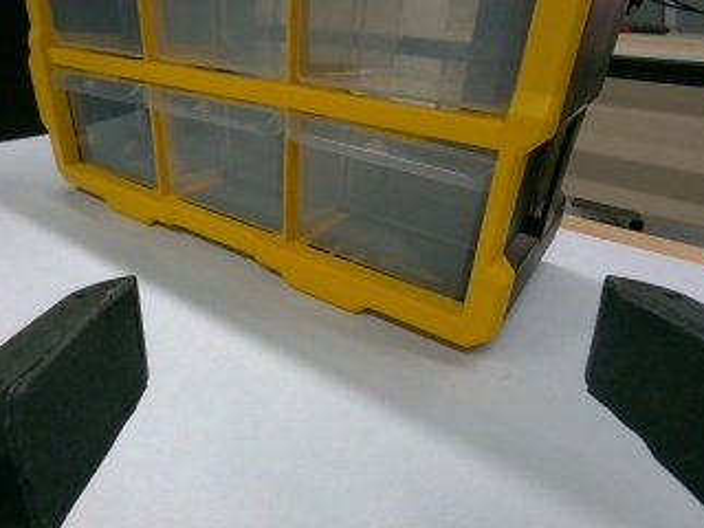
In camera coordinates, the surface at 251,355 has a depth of 24.1 cm.
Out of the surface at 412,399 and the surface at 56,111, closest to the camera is the surface at 412,399.
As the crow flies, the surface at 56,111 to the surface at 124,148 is 7.5 cm.
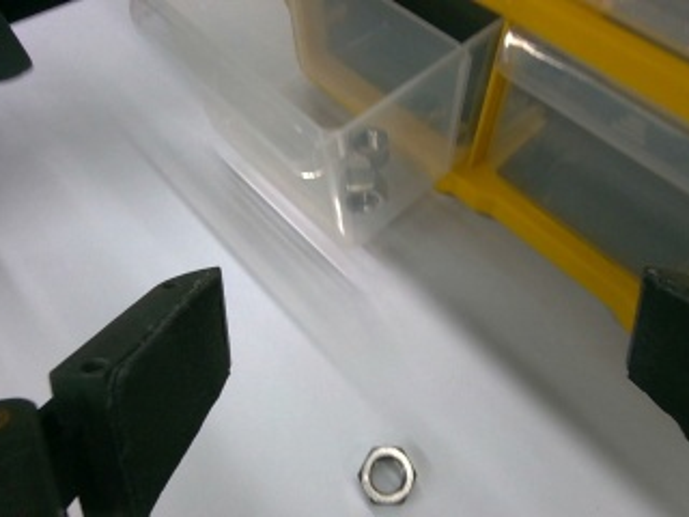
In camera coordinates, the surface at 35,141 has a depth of 29.6 cm.
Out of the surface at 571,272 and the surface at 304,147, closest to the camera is the surface at 304,147.
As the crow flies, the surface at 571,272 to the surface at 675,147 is 8.7 cm.
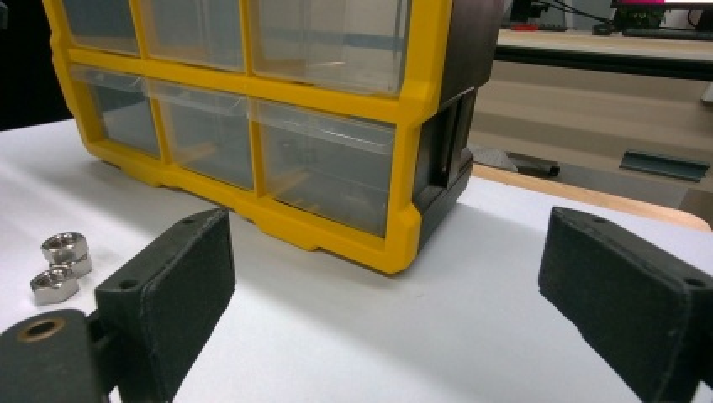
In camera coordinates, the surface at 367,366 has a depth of 18.9 cm.
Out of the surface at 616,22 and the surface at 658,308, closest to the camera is the surface at 658,308.
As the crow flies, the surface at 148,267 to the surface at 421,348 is 16.7 cm.
